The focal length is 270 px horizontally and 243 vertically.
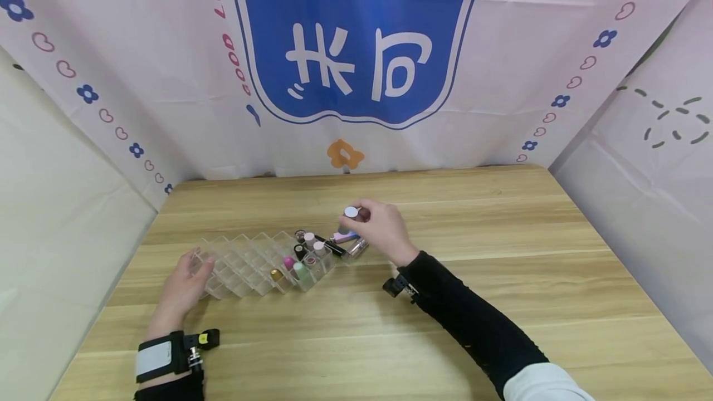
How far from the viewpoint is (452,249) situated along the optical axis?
56.6 cm

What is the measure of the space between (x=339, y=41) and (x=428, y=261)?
39.8cm

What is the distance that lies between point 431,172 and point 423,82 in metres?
0.28

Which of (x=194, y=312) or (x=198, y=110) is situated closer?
(x=194, y=312)

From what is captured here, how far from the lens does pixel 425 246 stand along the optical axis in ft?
1.89

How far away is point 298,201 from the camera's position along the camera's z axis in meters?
0.65

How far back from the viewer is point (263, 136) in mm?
623

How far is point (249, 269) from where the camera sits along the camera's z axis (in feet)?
1.73

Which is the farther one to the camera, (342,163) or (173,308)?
(342,163)

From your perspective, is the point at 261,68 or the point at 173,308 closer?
the point at 173,308

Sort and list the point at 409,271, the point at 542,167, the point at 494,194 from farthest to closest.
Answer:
the point at 542,167
the point at 494,194
the point at 409,271

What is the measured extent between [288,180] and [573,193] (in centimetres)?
73.2

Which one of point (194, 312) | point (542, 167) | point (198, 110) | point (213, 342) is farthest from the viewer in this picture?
point (542, 167)

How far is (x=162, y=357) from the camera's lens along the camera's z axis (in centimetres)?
35.6

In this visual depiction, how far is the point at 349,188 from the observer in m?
0.69

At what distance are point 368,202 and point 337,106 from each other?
0.25 metres

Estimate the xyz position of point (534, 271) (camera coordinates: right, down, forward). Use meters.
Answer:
(0.339, 0.156, 0.538)

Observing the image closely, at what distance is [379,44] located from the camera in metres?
0.44

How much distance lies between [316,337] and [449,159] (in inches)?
22.21

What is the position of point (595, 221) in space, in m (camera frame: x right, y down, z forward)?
(0.523, 0.052, 0.609)

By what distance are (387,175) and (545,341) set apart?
50.5 centimetres

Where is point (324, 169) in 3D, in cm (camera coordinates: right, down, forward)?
(-10.9, -9.4, 71.4)

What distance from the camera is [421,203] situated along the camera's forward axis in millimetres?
653
